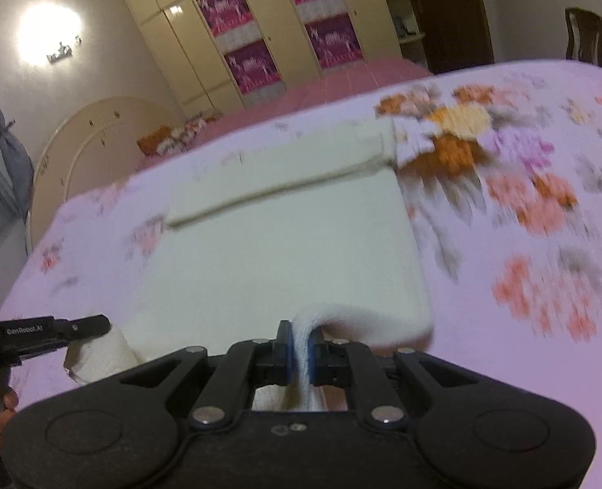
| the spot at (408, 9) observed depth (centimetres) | 210.4 |
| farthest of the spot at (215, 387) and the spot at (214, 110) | spot at (214, 110) |
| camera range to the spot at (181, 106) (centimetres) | 248.6 |
